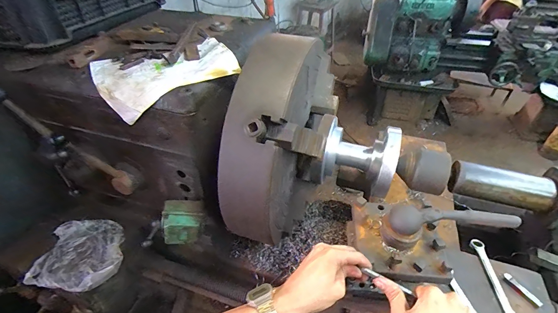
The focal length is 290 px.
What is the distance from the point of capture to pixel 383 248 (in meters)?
0.470

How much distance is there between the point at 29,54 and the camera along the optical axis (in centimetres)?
67.5

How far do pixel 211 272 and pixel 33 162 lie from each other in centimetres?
57.1

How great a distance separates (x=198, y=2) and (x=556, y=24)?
2468mm

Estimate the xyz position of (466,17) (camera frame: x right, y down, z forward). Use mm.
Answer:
(1304, -970, 2018)

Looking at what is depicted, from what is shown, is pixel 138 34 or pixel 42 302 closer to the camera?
pixel 138 34

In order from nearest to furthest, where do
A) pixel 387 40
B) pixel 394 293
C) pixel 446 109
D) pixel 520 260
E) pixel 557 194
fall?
pixel 394 293 < pixel 557 194 < pixel 520 260 < pixel 387 40 < pixel 446 109

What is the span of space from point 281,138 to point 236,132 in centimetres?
7.9

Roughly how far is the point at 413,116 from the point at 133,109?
7.712 ft

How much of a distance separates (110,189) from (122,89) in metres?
0.384

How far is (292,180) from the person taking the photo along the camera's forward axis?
2.198 ft

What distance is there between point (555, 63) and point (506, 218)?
2.177 metres

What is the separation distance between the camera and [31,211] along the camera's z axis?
855mm

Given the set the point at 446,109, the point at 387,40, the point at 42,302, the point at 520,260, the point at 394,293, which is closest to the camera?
the point at 394,293

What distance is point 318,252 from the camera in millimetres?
400

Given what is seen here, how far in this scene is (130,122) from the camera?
604 millimetres

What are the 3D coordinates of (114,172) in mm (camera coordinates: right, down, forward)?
(-402, 39, 710)

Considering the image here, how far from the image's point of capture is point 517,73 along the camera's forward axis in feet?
6.367

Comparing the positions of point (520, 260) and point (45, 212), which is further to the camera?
point (45, 212)

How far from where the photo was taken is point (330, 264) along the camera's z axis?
1.256 feet

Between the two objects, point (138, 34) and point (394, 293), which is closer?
point (394, 293)

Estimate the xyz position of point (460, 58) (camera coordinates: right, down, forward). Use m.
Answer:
(1.403, -0.757, 2.251)

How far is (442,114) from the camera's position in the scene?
245.6 centimetres
